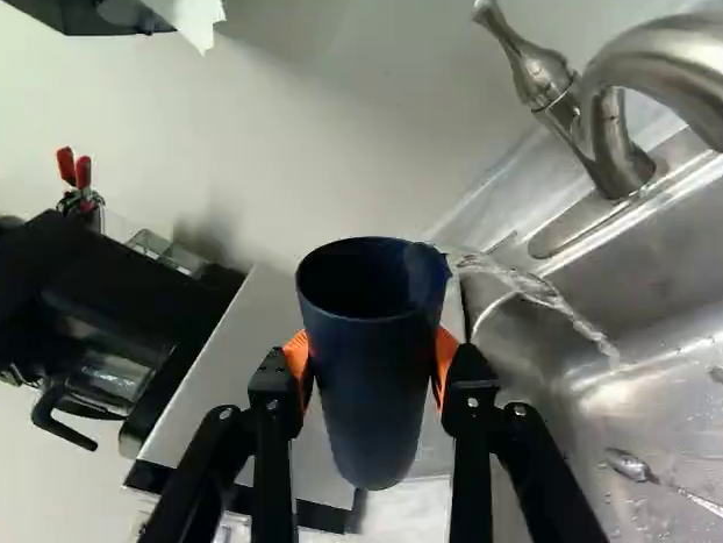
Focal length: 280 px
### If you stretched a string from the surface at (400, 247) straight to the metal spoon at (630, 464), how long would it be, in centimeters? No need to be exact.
45

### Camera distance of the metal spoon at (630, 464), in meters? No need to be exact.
0.33

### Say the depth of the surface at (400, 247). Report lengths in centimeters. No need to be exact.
18

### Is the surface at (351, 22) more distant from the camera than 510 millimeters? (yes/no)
no

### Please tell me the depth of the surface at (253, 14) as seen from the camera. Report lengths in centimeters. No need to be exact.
36

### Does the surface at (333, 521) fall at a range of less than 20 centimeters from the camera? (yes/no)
no

